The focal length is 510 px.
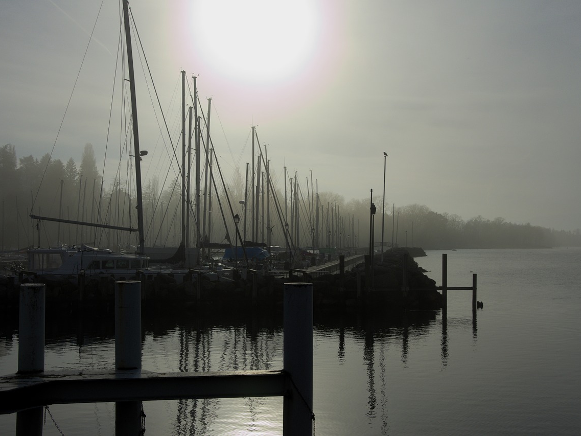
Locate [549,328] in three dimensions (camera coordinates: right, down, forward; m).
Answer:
(15.16, 6.49, 29.73)

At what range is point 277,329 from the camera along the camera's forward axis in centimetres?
2849

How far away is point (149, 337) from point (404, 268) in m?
17.5

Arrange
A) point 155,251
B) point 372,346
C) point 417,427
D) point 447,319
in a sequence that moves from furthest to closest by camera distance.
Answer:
point 155,251
point 447,319
point 372,346
point 417,427

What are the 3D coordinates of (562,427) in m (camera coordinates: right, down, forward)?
(7.36, 5.65, 13.72)

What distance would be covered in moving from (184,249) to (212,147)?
36.2 feet

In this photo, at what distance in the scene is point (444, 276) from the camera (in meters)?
34.5

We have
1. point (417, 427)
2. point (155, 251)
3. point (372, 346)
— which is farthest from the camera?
point (155, 251)

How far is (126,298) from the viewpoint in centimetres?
558

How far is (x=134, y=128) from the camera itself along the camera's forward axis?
94.7ft

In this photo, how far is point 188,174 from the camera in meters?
40.9

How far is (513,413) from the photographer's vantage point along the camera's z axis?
14.6 metres

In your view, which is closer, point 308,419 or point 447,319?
point 308,419

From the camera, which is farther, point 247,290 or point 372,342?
point 247,290

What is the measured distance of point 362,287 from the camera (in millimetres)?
34719

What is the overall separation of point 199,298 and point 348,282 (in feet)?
33.5

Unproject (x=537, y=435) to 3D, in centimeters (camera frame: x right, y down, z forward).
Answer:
(632, 556, 1301)

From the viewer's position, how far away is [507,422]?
13.8 m

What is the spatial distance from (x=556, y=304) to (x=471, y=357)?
78.4 ft

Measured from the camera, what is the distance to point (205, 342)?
2479 cm

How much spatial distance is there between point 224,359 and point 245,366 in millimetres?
1789

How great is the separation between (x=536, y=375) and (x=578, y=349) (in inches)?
267
